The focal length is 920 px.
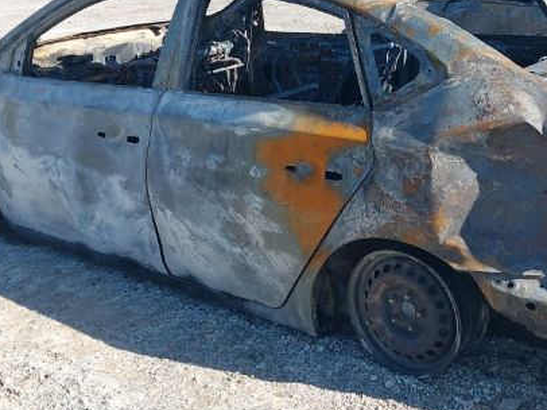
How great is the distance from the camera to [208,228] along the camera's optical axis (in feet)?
13.3

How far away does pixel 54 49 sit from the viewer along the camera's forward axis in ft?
18.6

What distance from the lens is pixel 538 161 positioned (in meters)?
3.12

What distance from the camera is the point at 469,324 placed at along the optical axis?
345 centimetres

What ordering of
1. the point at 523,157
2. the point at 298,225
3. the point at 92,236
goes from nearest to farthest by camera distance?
the point at 523,157 → the point at 298,225 → the point at 92,236

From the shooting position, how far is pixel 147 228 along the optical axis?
4348 mm

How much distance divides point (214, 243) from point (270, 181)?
467 mm

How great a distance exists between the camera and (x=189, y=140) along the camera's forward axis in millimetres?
4019

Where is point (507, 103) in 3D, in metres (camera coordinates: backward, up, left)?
(-3.19, 0.36, -0.82)

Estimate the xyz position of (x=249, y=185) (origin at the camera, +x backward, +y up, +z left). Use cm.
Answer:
(-383, 8, 9)

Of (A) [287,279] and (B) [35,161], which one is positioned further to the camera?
(B) [35,161]

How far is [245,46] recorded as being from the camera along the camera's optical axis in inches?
202

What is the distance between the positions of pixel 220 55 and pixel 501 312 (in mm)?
2295

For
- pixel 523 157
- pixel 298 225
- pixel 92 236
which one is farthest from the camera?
pixel 92 236

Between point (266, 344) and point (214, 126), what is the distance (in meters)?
0.98

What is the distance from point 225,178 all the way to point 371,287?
30.3 inches

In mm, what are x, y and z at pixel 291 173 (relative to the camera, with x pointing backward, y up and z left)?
(-3685, 126, -74)

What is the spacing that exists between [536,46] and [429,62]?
1.52 metres

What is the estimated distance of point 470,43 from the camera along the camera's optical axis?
3.36 metres

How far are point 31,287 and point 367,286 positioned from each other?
1947 mm

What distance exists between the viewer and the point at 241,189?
12.7 ft

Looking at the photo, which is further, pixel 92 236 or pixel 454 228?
pixel 92 236

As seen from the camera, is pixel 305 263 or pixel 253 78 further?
pixel 253 78
